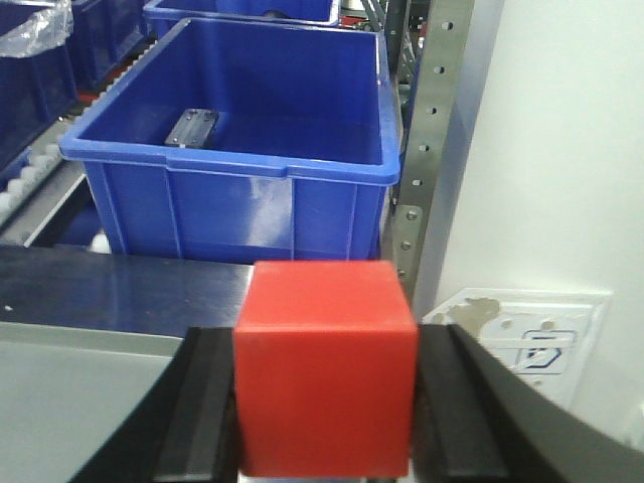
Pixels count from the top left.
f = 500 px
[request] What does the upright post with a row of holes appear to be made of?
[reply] Metal
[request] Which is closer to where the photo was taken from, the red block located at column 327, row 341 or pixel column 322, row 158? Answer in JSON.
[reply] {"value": "red block located at column 327, row 341"}
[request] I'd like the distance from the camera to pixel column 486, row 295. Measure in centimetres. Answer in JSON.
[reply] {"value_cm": 79.5}
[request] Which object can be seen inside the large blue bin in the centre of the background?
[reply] A small grey and black object
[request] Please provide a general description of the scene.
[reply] A red block is held between the dark fingers of a gripper in the foreground, above a grey surface. Behind it are blue bins, the nearest of which contains a small grey and black object. A perforated upright post and a large white panel stand on the right.
